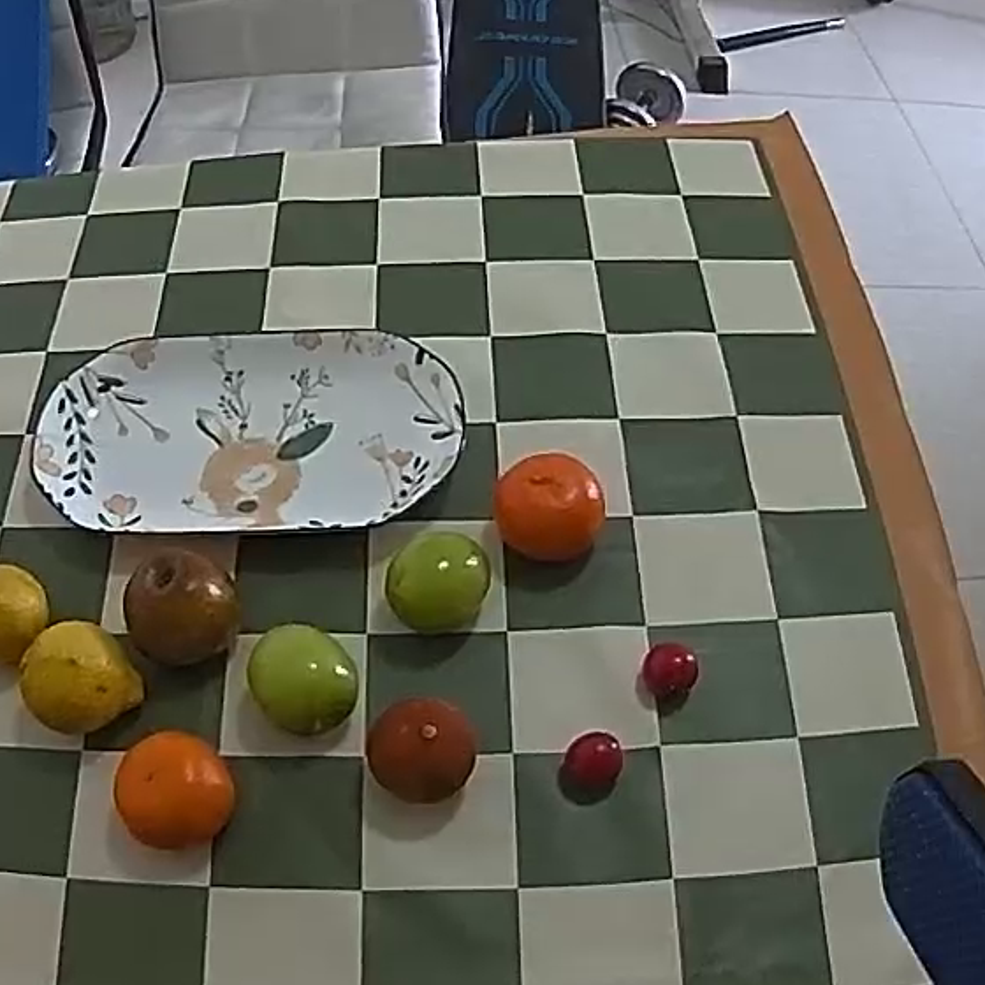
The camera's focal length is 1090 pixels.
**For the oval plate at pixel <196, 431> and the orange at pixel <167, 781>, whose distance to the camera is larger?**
the oval plate

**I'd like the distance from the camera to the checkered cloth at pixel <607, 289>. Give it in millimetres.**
roughly 756 millimetres

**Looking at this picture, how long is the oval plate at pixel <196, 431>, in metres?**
roughly 0.274 metres

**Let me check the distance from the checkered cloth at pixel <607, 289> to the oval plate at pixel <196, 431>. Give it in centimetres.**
roughly 30.3 centimetres

